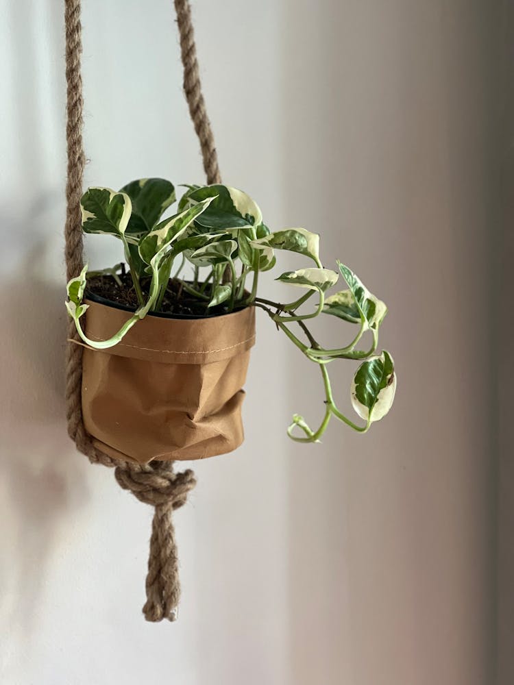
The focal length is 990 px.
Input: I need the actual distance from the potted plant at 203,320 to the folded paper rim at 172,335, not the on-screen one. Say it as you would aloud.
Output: Twenty-five millimetres
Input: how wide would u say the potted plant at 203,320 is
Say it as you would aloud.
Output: Two hundred thirty-nine millimetres
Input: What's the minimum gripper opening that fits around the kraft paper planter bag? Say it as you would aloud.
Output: One hundred twenty-three millimetres
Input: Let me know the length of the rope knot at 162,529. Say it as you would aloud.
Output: One hundred twenty-nine millimetres
